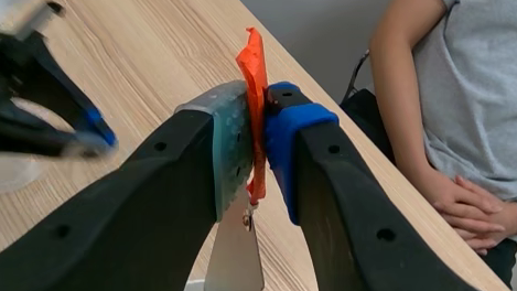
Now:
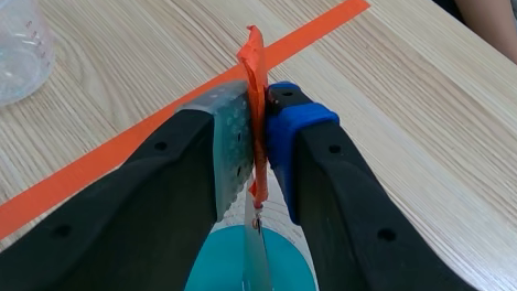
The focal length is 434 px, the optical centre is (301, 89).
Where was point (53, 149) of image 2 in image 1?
hidden
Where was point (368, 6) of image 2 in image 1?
hidden
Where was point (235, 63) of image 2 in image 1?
hidden
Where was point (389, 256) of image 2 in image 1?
on the gripper
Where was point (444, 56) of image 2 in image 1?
hidden
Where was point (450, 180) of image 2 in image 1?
hidden
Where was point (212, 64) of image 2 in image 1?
hidden
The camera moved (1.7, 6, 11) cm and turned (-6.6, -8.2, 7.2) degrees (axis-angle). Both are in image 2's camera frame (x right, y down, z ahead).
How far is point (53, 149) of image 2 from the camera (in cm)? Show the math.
In image 1: hidden, so can't triangulate
Estimated depth ≈ 28.9 cm
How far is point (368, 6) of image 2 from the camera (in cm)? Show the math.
In image 1: hidden, so can't triangulate
Estimated depth ≈ 42.6 cm
